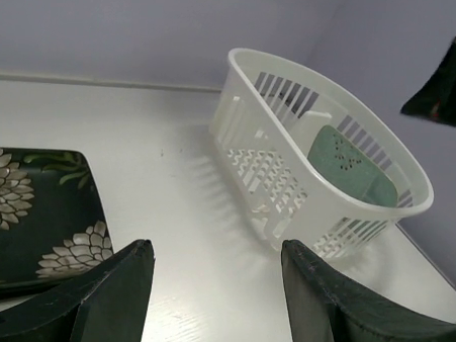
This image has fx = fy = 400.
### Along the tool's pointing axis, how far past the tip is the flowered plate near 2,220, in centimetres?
16.7 cm

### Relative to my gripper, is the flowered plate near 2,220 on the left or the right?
left

